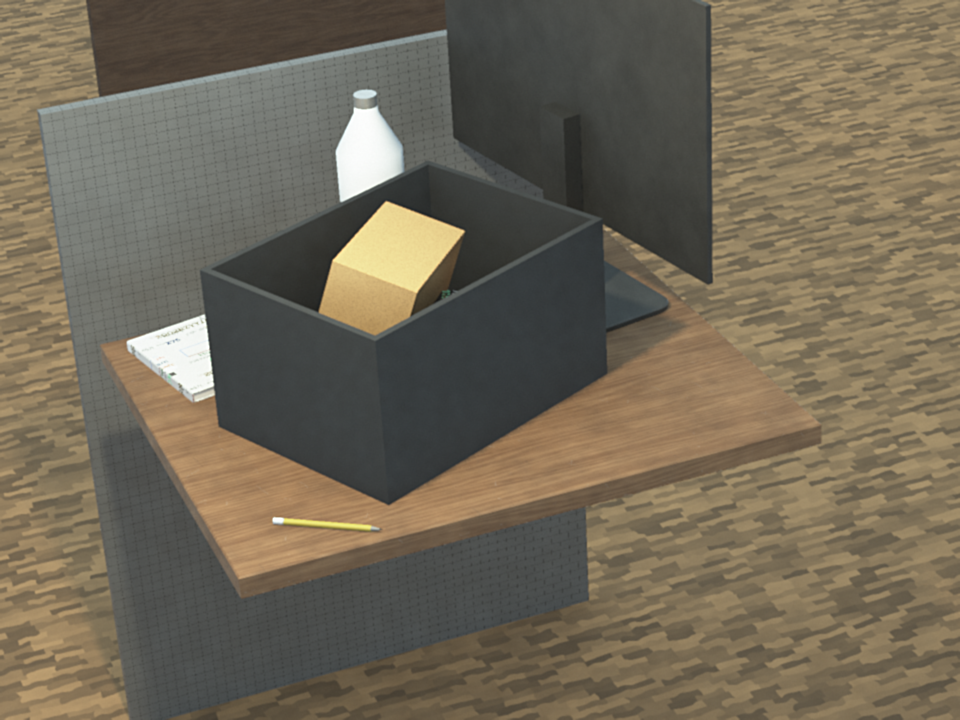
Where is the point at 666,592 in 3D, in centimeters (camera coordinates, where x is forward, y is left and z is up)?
(391.0, -30.5, -38.0)

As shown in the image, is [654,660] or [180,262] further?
[654,660]

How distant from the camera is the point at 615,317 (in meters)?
3.179

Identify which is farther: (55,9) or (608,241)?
(55,9)

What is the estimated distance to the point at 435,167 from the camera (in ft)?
10.251

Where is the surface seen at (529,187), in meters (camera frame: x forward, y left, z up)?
(3.518, -0.073, 0.254)

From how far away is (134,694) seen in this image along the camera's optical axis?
3.637 m

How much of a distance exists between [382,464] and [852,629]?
4.142ft

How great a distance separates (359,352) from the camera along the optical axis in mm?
2737

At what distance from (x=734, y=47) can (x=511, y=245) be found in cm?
305.3

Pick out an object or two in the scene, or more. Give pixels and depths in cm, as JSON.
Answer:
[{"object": "box", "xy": [391, 269], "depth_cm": 284.5}]

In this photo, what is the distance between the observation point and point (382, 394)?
2.746m

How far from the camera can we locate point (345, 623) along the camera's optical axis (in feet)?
12.245

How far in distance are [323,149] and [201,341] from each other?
1.191 feet

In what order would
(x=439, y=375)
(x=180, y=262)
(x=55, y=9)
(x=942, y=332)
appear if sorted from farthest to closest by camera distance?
(x=55, y=9) → (x=942, y=332) → (x=180, y=262) → (x=439, y=375)

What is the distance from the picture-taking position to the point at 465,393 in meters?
2.859

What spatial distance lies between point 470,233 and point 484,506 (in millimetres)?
470

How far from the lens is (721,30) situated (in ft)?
20.061
